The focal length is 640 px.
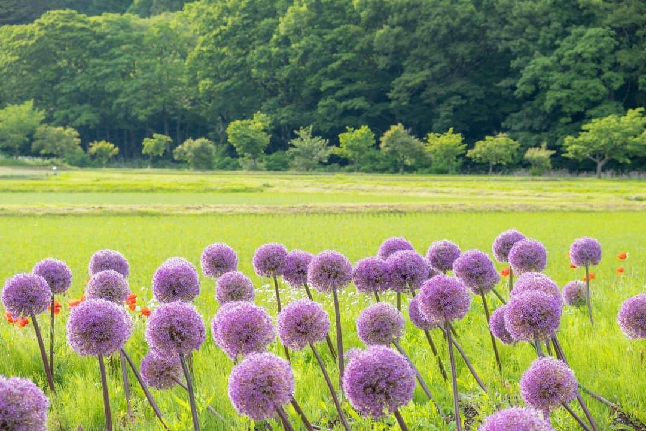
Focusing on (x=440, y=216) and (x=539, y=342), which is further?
(x=440, y=216)

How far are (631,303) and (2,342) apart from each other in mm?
4063

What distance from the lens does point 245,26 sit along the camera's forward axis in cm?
6725

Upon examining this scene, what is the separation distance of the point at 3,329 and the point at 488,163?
51.0m

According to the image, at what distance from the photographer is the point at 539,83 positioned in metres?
50.3

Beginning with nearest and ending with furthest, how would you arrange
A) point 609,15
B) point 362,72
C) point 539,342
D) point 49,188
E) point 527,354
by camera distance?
1. point 539,342
2. point 527,354
3. point 49,188
4. point 609,15
5. point 362,72

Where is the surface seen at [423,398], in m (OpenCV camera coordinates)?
(0.55, 1.00, 3.48)

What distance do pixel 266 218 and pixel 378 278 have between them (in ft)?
45.4

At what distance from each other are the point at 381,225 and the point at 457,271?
11679 mm

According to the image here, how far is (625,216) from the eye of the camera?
17.1 m

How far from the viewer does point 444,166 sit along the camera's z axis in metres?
49.1

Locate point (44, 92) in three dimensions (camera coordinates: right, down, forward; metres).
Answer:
(-30.50, -13.47, 69.81)

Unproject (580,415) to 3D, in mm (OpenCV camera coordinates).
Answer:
(1226, 953, 3035)

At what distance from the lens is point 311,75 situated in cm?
6238

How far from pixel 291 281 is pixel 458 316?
135 centimetres

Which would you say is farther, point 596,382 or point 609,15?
point 609,15

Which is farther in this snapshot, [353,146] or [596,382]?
[353,146]

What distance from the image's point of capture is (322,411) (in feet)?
11.0

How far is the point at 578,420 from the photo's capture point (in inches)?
80.2

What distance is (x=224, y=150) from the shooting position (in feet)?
207

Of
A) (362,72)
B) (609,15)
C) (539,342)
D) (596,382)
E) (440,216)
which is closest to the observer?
(539,342)

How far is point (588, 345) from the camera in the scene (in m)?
4.14

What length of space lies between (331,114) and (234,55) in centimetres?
1357
